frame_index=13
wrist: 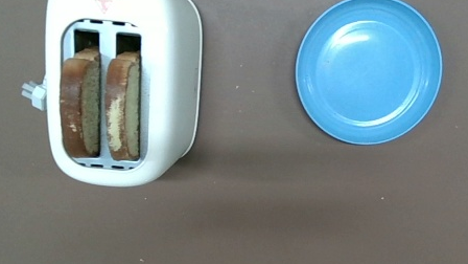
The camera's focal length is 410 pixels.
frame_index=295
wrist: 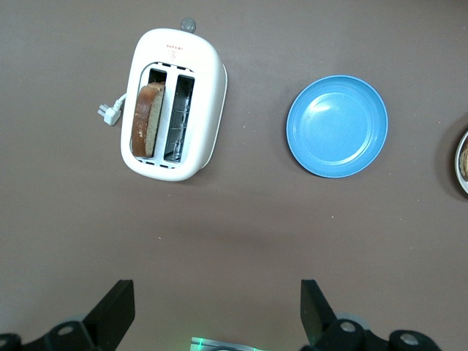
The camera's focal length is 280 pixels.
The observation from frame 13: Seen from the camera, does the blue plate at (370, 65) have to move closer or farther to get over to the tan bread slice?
Closer.

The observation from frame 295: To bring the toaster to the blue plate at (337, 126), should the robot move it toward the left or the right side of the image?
Right.

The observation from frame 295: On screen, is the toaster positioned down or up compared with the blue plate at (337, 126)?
Up.

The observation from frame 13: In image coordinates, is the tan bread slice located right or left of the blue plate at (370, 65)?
Left.

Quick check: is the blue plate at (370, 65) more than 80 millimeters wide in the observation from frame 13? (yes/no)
Yes.

